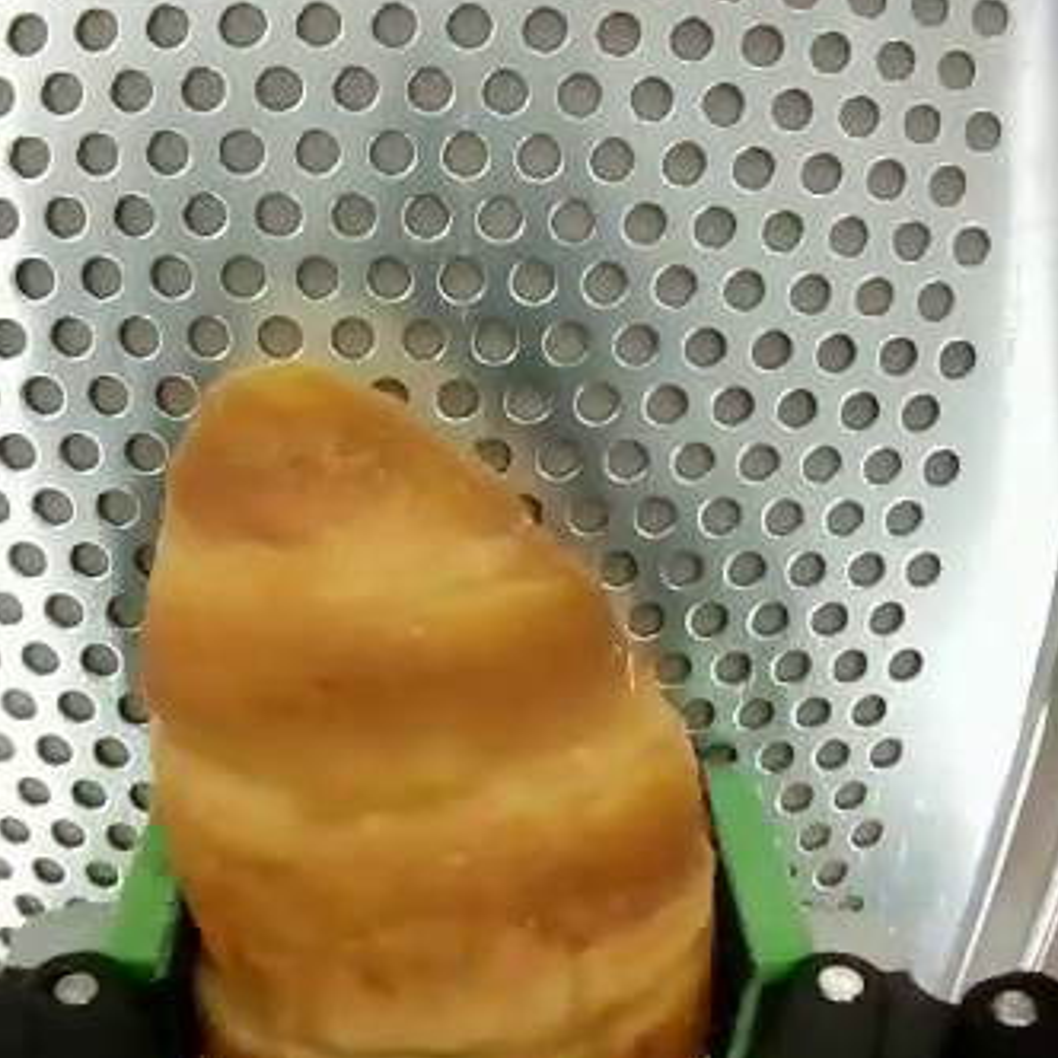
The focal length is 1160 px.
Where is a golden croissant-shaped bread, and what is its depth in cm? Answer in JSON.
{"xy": [431, 804], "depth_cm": 9.8}
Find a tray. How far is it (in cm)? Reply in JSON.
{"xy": [715, 94], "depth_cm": 12.1}
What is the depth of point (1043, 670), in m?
0.145
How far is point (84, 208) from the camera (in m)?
0.123
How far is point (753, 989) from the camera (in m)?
0.100
